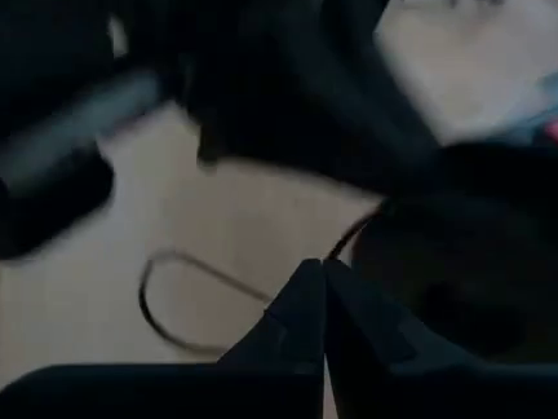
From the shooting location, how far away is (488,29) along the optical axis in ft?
1.186

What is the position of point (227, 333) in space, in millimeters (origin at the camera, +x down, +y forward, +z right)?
(66, 223, -27)

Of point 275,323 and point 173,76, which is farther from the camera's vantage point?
point 173,76

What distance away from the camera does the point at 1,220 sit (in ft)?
0.280

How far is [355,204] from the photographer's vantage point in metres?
0.265

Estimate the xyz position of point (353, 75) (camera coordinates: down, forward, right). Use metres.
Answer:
(-0.037, 0.115, 0.021)

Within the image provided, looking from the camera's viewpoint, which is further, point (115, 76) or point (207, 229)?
point (207, 229)

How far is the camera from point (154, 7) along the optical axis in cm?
10.2

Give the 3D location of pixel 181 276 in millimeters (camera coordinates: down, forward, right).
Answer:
(38, 239, -55)

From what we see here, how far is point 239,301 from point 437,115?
199mm

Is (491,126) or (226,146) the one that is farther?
(491,126)

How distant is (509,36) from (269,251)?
0.952ft

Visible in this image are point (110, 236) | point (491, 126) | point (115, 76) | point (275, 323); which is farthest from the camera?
point (491, 126)

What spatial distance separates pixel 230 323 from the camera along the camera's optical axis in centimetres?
22.6

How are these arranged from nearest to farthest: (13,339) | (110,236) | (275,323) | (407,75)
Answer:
(275,323), (13,339), (110,236), (407,75)

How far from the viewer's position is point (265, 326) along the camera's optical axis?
6.9 cm

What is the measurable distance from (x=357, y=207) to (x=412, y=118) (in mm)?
149

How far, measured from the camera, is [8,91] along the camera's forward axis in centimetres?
7.1

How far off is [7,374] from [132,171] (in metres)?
0.132

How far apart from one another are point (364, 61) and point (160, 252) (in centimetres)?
17.2

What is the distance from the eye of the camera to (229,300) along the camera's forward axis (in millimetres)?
232

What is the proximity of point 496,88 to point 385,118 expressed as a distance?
0.858 feet

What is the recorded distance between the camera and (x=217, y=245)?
24.9 cm
